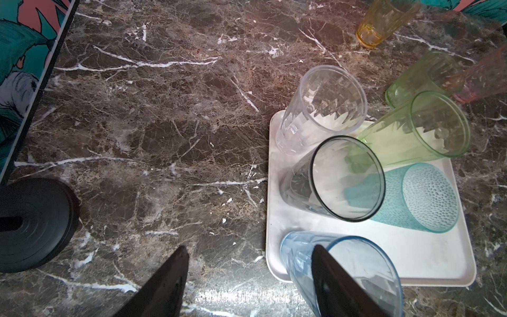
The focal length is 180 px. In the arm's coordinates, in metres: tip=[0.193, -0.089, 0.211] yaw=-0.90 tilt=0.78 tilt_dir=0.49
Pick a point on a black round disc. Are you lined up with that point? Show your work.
Black round disc: at (39, 204)
Spot straight below the gripper: (227, 226)
Error right in the image ≈ -0.259 m
Error up in the image ≈ 0.032 m
Image right, in the arm's axes = (cos(yaw), sin(yaw)) = (cos(-0.90), sin(-0.90)) = (0.622, -0.783)
Image up, in the arm's axes = (-sin(yaw), cos(yaw)) = (0.783, 0.622)
Move = error right × image right + error up × image up = -0.259 × (0.622, -0.783) + 0.032 × (0.783, 0.622) = (-0.136, 0.223) m
Target = tip + move = (0.193, -0.089) + (-0.136, 0.223) = (0.057, 0.134) m
Distance to move = √((-0.136)² + 0.223²) = 0.261 m
Lined up (within 0.02 m)? 0.261 ≥ 0.02, so no
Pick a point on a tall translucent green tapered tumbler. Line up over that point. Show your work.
Tall translucent green tapered tumbler: at (402, 135)
Spot straight below the gripper: (227, 226)
Error right in the image ≈ 0.211 m
Error up in the image ≈ 0.105 m
Image right, in the arm's axes = (cos(yaw), sin(yaw)) = (cos(-0.90), sin(-0.90)) = (0.622, -0.783)
Image up, in the arm's axes = (-sin(yaw), cos(yaw)) = (0.783, 0.622)
Move = error right × image right + error up × image up = 0.211 × (0.622, -0.783) + 0.105 × (0.783, 0.622) = (0.213, -0.100) m
Target = tip + move = (0.193, -0.089) + (0.213, -0.100) = (0.406, -0.189) m
Distance to move = √(0.213² + (-0.100)²) = 0.235 m
Lined up before the move (within 0.02 m)? 0.235 ≥ 0.02, so no
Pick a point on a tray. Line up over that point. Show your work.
Tray: at (433, 260)
Spot straight below the gripper: (227, 226)
Error right in the image ≈ 0.371 m
Error up in the image ≈ -0.061 m
Image right, in the arm's axes = (cos(yaw), sin(yaw)) = (cos(-0.90), sin(-0.90)) = (0.622, -0.783)
Image up, in the arm's axes = (-sin(yaw), cos(yaw)) = (0.783, 0.622)
Move = error right × image right + error up × image up = 0.371 × (0.622, -0.783) + (-0.061) × (0.783, 0.622) = (0.183, -0.328) m
Target = tip + move = (0.193, -0.089) + (0.183, -0.328) = (0.376, -0.417) m
Distance to move = √(0.183² + (-0.328)²) = 0.376 m
Lined up before the move (within 0.02 m)? 0.376 ≥ 0.02, so no
